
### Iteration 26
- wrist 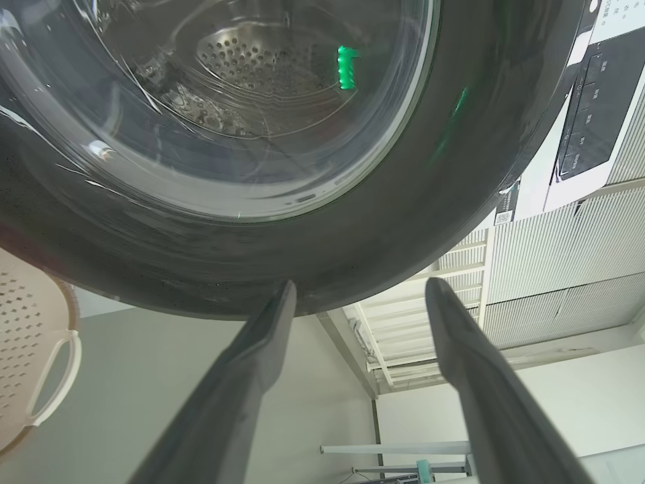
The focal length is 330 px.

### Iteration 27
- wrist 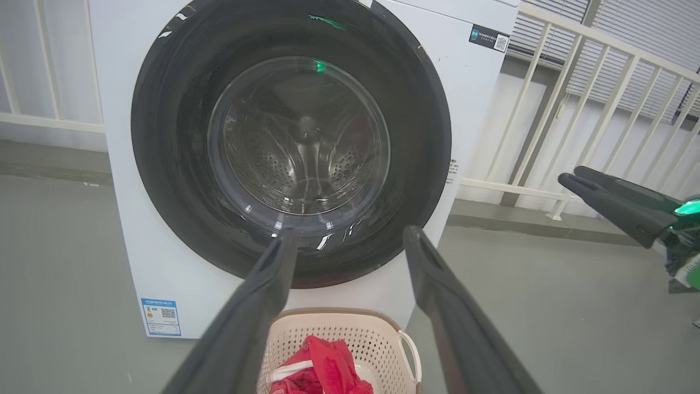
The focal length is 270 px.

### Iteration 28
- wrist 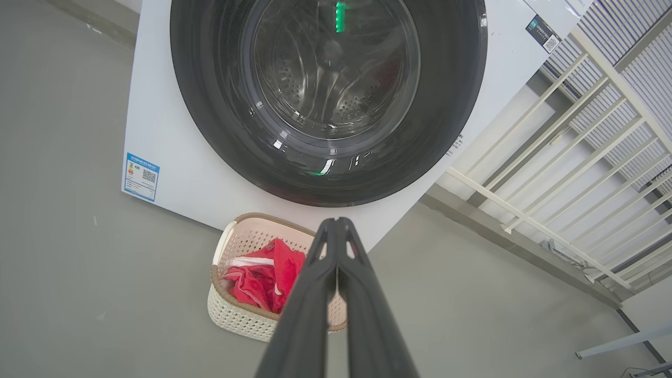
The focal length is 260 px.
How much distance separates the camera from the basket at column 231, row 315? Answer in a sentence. The distance between the lens and the basket at column 231, row 315 is 0.44 m.
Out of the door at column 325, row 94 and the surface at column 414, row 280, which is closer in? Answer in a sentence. From the camera's viewpoint, the closer of the door at column 325, row 94 and the surface at column 414, row 280 is the door at column 325, row 94.
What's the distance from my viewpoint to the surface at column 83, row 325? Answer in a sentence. The surface at column 83, row 325 is at a depth of 0.39 m.
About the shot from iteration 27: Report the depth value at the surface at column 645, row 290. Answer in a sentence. Measured from the camera, the surface at column 645, row 290 is 1.20 m away.
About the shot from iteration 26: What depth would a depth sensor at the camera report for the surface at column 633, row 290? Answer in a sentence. The depth of the surface at column 633, row 290 is 2.03 m.
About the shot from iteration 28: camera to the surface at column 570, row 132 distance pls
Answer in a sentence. The range from the camera to the surface at column 570, row 132 is 1.48 m.
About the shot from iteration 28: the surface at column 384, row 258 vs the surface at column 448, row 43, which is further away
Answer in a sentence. From the camera's viewpoint, the farther of the surface at column 384, row 258 and the surface at column 448, row 43 is the surface at column 384, row 258.
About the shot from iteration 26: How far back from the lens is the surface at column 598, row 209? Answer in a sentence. Relative to the camera, the surface at column 598, row 209 sits at a depth of 1.61 m.
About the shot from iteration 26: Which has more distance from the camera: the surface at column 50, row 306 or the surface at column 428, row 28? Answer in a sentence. Comparing how far the surface at column 428, row 28 and the surface at column 50, row 306 are from the camera, the farther is the surface at column 50, row 306.
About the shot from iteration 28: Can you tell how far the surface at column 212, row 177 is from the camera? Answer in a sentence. The depth at the surface at column 212, row 177 is 0.54 m.
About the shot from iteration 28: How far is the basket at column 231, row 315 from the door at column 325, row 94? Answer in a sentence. Between the basket at column 231, row 315 and the door at column 325, row 94, the distance is 0.44 m.
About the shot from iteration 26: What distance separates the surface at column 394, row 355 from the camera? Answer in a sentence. The distance from the camera to the surface at column 394, row 355 is 2.63 m.
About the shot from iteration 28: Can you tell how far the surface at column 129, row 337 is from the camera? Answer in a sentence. The camera sees the surface at column 129, row 337 at a depth of 0.41 m.
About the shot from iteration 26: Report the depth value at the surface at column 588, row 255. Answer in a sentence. The estimated depth of the surface at column 588, row 255 from the camera is 1.84 m.
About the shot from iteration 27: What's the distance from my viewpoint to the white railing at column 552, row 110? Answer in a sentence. The white railing at column 552, row 110 sits 1.51 m from the camera.
